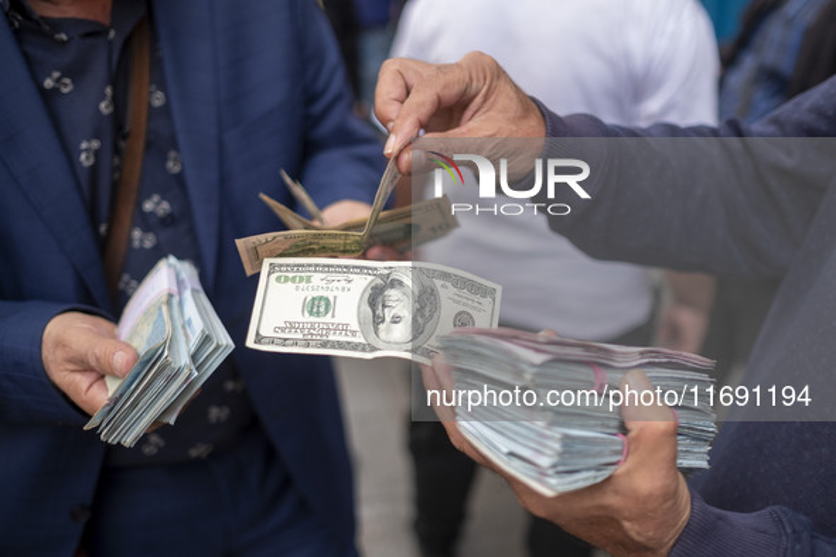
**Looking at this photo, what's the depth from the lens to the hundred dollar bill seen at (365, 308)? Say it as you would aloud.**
Twenty-seven inches.

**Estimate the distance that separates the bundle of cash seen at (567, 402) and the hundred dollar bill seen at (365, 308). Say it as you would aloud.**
Six inches.

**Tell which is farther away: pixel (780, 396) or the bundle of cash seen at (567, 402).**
Pixel (780, 396).

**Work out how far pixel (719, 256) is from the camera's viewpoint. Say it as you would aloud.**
Twenty-nine inches.

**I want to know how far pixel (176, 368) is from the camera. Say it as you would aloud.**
Twenty-five inches.

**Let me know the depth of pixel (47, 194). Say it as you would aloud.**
Twenty-eight inches.

